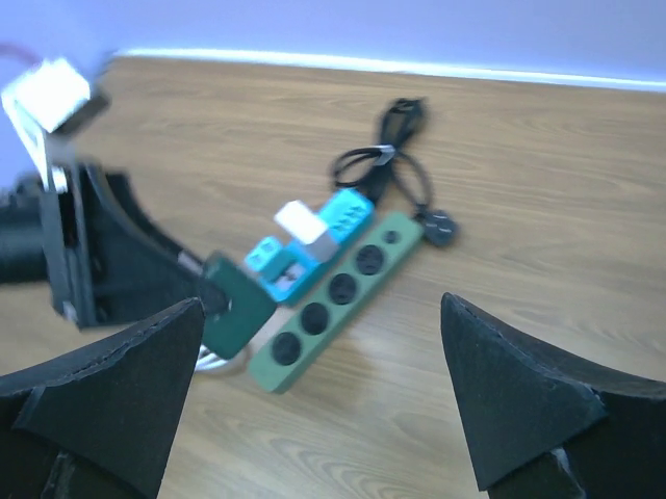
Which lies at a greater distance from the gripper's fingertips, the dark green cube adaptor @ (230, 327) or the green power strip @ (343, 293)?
green power strip
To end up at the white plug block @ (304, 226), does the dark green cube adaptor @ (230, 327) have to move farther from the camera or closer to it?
farther
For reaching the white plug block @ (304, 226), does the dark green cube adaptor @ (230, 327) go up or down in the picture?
up
